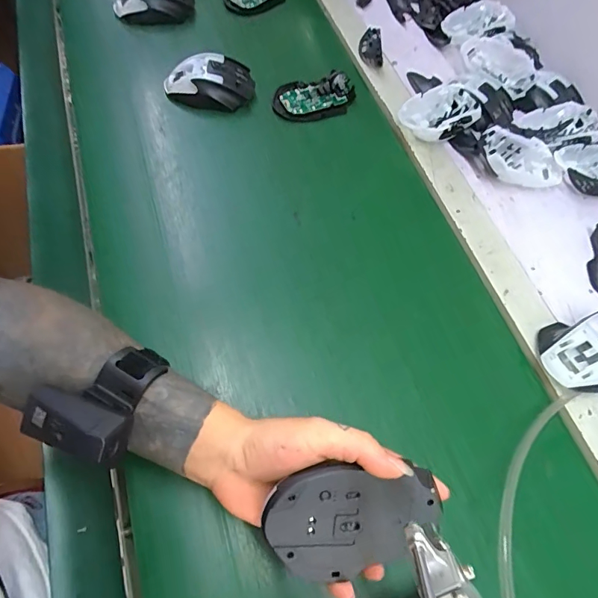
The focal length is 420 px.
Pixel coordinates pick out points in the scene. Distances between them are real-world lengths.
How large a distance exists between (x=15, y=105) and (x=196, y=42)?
52.7 centimetres

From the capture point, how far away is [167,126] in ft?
1.733

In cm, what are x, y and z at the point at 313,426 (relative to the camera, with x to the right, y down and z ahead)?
(0.9, 8.1, 26.6)

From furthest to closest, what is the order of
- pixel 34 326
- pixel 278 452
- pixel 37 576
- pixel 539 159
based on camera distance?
1. pixel 539 159
2. pixel 37 576
3. pixel 34 326
4. pixel 278 452

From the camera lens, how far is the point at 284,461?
264 mm

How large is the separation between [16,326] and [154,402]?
11.5 cm

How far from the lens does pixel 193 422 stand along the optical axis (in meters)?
0.286

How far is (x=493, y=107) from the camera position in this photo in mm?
586

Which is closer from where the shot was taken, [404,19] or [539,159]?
[539,159]

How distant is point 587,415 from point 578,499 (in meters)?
0.198

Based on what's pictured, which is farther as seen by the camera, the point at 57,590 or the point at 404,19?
the point at 404,19

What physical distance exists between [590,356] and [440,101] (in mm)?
370

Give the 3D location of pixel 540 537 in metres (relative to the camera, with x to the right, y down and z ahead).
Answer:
(0.315, 0.314, 0.572)

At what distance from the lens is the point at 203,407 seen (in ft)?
0.954

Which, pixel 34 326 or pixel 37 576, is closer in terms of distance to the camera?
pixel 34 326

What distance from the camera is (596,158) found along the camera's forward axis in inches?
22.61

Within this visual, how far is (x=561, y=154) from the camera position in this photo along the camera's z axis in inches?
21.98

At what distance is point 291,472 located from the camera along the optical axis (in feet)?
0.874

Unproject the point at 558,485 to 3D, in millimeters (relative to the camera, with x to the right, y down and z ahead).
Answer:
(335, 242, 566)

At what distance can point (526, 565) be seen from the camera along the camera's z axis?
0.575 metres

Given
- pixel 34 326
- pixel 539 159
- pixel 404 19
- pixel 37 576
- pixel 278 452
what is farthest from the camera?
pixel 404 19

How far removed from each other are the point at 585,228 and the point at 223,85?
0.487 metres

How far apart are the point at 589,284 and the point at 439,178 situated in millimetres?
210
